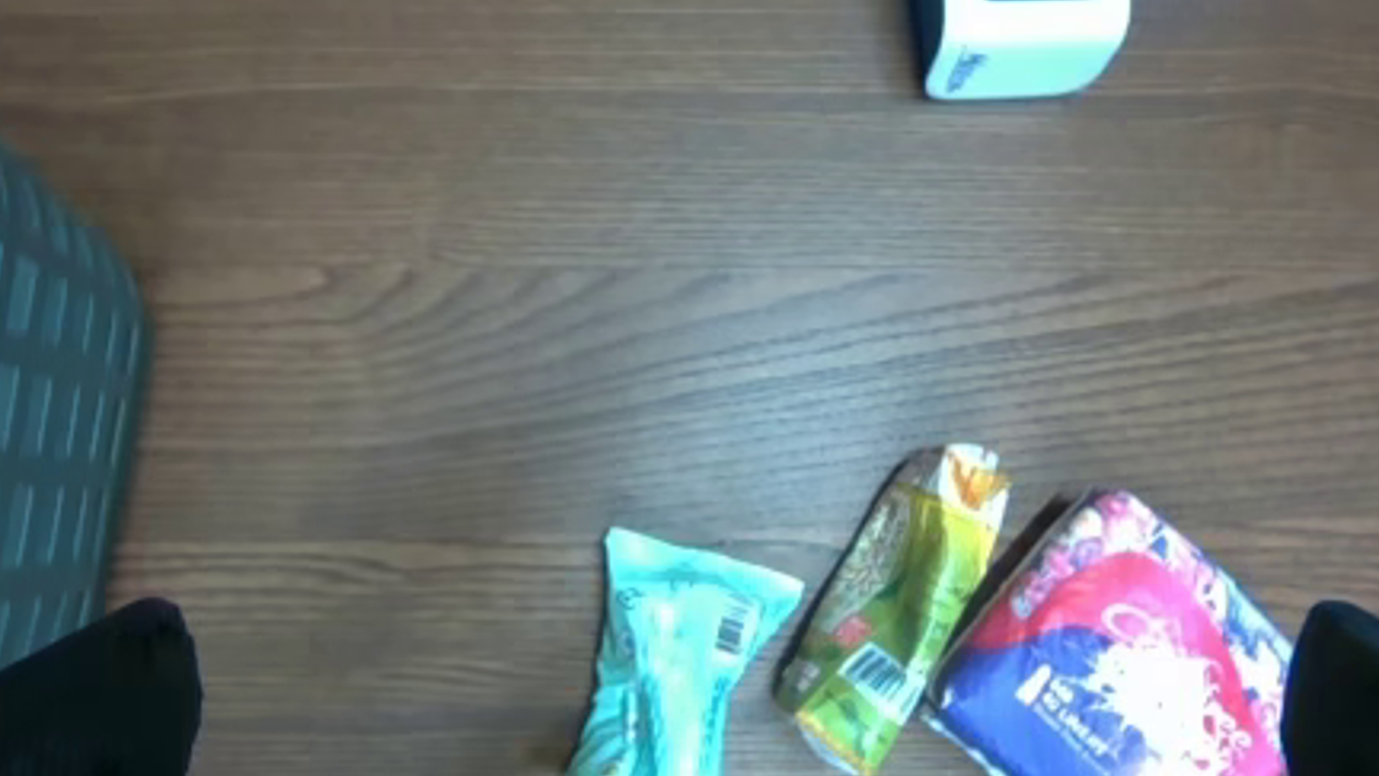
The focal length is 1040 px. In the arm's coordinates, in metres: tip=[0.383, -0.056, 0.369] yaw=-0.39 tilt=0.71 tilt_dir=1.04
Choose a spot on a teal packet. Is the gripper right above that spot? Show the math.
Teal packet: at (700, 608)
Spot straight below the gripper: (624, 575)
Offset right in the picture ~ 0.032 m
Offset up in the picture ~ -0.013 m
Picture right, in the arm's axes = (cos(yaw), sin(yaw)) = (cos(-0.39), sin(-0.39)) = (0.925, -0.380)
Picture up, in the arm's axes = (-sin(yaw), cos(yaw)) = (0.380, 0.925)
Move = offset right * picture right + offset up * picture up = 0.032 * (0.925, -0.380) + (-0.013) * (0.380, 0.925) = (0.025, -0.024) m
Target = tip + move = (0.383, -0.056) + (0.025, -0.024) = (0.408, -0.080) m
Distance to move = sqrt(0.025**2 + (-0.024)**2) = 0.035 m
Lined up (within 0.02 m)? 0.035 >= 0.02, so no
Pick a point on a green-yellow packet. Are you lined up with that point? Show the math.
Green-yellow packet: at (914, 566)
Spot straight below the gripper: (624, 575)
Offset right in the picture ~ 0.117 m
Offset up in the picture ~ 0.005 m
Picture right, in the arm's axes = (cos(yaw), sin(yaw)) = (cos(-0.39), sin(-0.39)) = (0.925, -0.380)
Picture up, in the arm's axes = (-sin(yaw), cos(yaw)) = (0.380, 0.925)
Move = offset right * picture right + offset up * picture up = 0.117 * (0.925, -0.380) + 0.005 * (0.380, 0.925) = (0.110, -0.040) m
Target = tip + move = (0.383, -0.056) + (0.110, -0.040) = (0.493, -0.096) m
Distance to move = sqrt(0.110**2 + (-0.040)**2) = 0.117 m
Lined up (within 0.02 m)? 0.117 >= 0.02, so no
